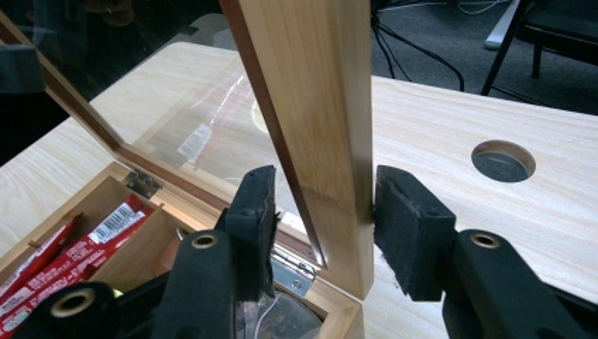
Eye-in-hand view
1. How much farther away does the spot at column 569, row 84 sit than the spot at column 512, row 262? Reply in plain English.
Seen from the camera, the spot at column 569, row 84 lies further off than the spot at column 512, row 262 by about 1.095 meters.
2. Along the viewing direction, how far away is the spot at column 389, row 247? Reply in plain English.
The camera depth at the spot at column 389, row 247 is 0.087 meters.
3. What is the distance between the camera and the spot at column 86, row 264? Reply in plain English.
In camera coordinates, the spot at column 86, row 264 has a depth of 0.200 meters.
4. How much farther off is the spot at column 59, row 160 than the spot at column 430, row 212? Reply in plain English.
The spot at column 59, row 160 is farther from the camera than the spot at column 430, row 212 by 0.325 meters.
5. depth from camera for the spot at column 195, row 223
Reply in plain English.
The depth of the spot at column 195, row 223 is 0.202 meters.
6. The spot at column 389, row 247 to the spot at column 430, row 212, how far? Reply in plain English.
Between the spot at column 389, row 247 and the spot at column 430, row 212, the distance is 0.020 meters.
